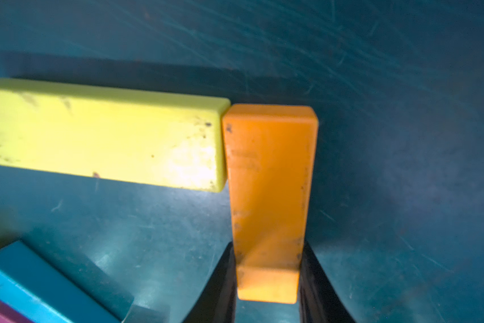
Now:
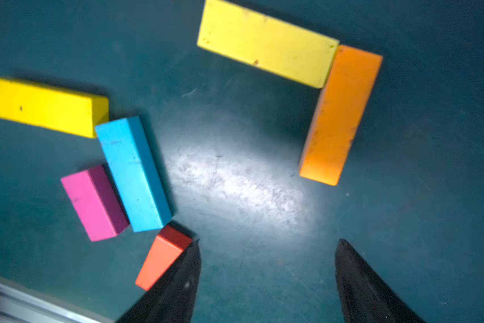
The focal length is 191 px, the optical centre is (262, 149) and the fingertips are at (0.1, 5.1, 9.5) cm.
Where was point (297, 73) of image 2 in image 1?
[168, 179]
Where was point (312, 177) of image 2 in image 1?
[258, 298]
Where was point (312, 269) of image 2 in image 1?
out of view
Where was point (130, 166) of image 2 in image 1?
[32, 306]
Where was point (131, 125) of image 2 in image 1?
[0, 266]
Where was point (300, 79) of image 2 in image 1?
[177, 186]
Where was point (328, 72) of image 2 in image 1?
[219, 171]
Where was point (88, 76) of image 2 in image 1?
out of view
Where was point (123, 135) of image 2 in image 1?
out of view
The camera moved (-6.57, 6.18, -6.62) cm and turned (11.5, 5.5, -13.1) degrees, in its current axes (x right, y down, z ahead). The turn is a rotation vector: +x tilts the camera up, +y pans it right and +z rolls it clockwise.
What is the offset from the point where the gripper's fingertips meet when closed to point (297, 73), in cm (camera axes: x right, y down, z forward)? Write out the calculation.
Same point in image 1: (168, 179)
Lens distortion: small
Corrected for the turn = (168, 179) rotated by (-11.5, -5.5, 13.1) degrees = (130, 196)
Parallax in x = 130 - 297 = -167 px
Pixels from centre = 130 - 262 = -132 px
Depth = (focal length * move right - pixels from centre * move ahead) / parallax = (191 * (-6.57) - (-132) * (-6.62)) / (-167) = (-1254.87 - 873.84) / (-167) = -2128.71 / (-167) = 12.7 cm
Right of the camera: about 2.3 cm
Down from the camera: about -4.7 cm
From the fingertips = (right, down, depth) - fingertips = (2.3, -4.7, 12.7) - (0.1, 5.1, 9.5) = (2.2, -9.8, 3.2) cm
Between the fingers? no
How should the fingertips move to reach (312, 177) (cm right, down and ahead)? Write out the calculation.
Same point in image 1: (258, 298)
Lens distortion: small
Corrected for the turn = (258, 298) rotated by (-11.5, -5.5, 13.1) degrees = (190, 367)
Parallax in y = 367 - 177 = 190 px
Pixels from centre = 367 - 149 = 218 px
Depth = (focal length * move down - pixels from centre * move ahead) / parallax = (191 * 6.18 - 218 * (-6.62)) / 190 = (1180.38 - (-1443.16)) / 190 = 2623.54 / 190 = 13.8 cm
Right of the camera = (x - centre x) * depth / focal length = (312 - 262) * 13.8 / 191 = 3.6 cm
Down from the camera = (y - centre y) * depth / focal length = (177 - 149) * 13.8 / 191 = 2.0 cm
From the fingertips = (right, down, depth) - fingertips = (3.6, 2.0, 13.8) - (0.1, 5.1, 9.5) = (3.5, -3.1, 4.3) cm
Between the fingers? no
